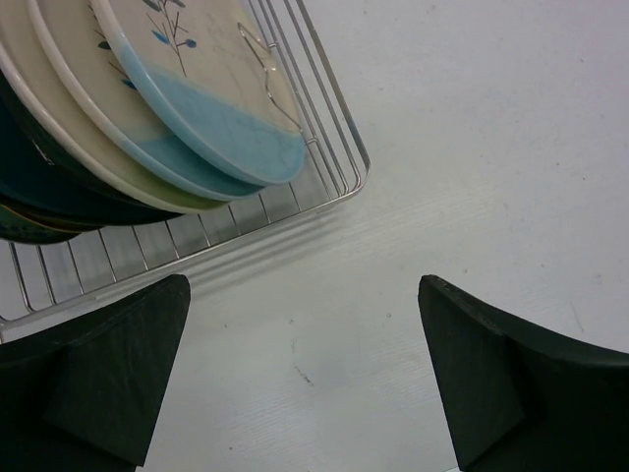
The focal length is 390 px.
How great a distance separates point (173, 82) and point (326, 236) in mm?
195

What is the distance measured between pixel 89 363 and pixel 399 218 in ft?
1.047

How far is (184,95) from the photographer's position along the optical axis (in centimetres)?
22.9

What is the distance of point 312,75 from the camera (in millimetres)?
395

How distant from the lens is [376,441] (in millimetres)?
344

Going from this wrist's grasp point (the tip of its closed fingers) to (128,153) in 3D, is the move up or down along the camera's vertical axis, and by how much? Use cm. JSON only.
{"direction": "up", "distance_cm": 6.7}

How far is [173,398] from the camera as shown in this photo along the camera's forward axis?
1.145ft

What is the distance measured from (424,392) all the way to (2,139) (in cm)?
35.7

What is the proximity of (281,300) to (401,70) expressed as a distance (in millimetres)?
265

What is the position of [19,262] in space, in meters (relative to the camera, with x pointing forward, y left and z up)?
(0.366, 0.288, -0.020)

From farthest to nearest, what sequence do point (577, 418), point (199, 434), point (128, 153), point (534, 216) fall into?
point (534, 216) → point (199, 434) → point (128, 153) → point (577, 418)

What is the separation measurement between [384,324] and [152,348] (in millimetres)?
269

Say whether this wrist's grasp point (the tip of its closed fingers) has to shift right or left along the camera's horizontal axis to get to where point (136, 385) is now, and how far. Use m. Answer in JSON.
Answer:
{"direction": "left", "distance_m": 0.046}

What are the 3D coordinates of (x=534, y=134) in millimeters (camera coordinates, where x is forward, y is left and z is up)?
(386, -220, 109)

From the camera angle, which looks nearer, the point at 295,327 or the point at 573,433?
the point at 573,433

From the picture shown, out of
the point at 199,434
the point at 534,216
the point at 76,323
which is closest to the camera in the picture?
the point at 76,323

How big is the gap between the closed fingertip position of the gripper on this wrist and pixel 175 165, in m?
0.131

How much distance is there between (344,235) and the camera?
14.60 inches

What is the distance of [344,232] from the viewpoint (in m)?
0.371

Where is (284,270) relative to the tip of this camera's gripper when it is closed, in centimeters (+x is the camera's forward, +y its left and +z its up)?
(21.7, 2.5, -1.2)

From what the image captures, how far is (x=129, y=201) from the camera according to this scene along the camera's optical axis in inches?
9.44

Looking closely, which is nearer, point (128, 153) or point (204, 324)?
point (128, 153)

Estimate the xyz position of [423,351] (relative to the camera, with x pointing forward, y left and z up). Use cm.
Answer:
(35.5, -9.8, -10.2)

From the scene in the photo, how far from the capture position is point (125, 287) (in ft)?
1.185

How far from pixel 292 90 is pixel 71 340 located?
0.356 m

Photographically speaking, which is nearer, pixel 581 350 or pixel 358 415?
pixel 581 350

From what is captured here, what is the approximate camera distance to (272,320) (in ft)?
1.179
